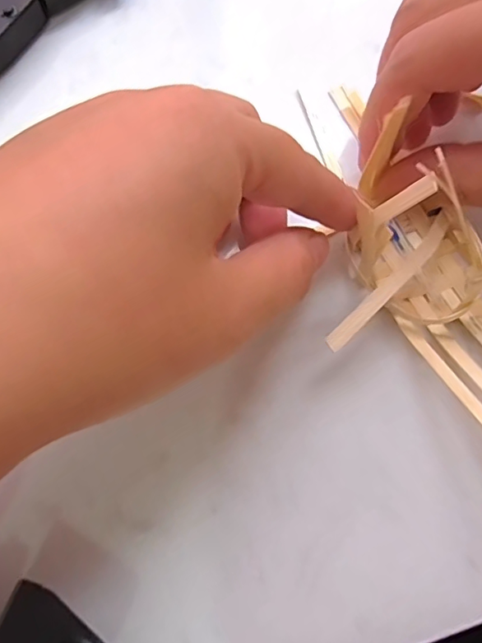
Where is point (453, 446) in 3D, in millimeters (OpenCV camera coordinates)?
(65, 38, 165)

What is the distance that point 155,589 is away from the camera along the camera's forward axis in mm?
152

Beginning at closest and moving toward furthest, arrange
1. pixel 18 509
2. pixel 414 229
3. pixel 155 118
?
pixel 155 118, pixel 18 509, pixel 414 229

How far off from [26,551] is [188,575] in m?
0.05

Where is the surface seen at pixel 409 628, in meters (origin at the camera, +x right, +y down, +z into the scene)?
(0.046, 0.084, 0.153)

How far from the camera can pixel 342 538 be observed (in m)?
0.16

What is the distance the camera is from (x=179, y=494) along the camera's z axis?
6.24 inches

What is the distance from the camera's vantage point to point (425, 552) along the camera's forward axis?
158 millimetres

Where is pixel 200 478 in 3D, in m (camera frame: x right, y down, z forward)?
(-0.013, 0.048, 0.159)

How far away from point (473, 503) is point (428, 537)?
0.02 metres

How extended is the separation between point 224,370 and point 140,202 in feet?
0.29

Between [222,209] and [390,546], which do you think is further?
[390,546]

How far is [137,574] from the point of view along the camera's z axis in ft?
0.50

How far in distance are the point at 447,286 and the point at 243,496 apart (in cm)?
9.8

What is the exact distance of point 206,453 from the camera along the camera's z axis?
16.1 cm

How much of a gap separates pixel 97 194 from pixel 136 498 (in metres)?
0.10

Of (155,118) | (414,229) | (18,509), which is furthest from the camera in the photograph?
(414,229)

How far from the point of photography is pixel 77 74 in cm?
19.6

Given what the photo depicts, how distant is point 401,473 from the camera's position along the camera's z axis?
163 millimetres

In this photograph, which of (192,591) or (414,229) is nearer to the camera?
(192,591)

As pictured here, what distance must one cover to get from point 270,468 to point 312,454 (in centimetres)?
1.4

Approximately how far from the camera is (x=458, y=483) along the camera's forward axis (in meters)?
0.16

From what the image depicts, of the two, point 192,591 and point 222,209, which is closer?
point 222,209
